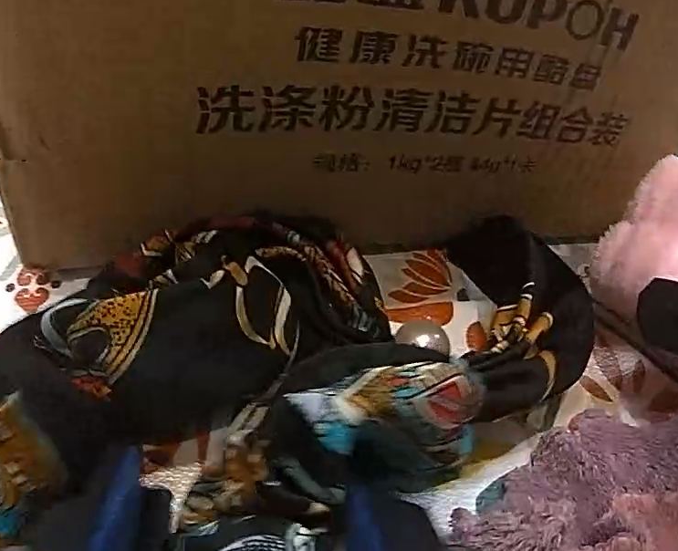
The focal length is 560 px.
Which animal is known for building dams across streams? The beaver
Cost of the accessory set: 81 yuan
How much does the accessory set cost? 81 yuan
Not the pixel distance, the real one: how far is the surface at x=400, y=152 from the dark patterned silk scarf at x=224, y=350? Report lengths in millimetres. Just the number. 76
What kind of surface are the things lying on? A white cloth with a printed pattern
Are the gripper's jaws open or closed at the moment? The gripper's jaws are open.
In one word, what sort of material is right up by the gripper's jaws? Fabric
